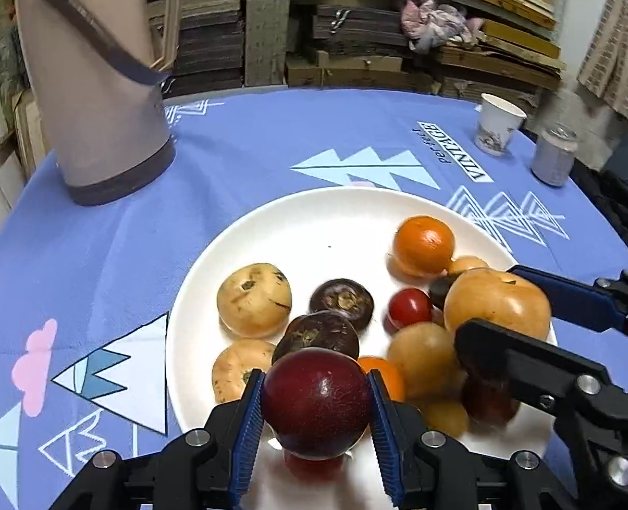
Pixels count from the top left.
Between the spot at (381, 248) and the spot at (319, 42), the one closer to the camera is the spot at (381, 248).
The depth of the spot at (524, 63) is 1055 mm.
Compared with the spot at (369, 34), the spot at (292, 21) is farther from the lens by 262 mm.
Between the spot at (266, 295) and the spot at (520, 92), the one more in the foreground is the spot at (266, 295).
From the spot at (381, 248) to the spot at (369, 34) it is 1213 mm.
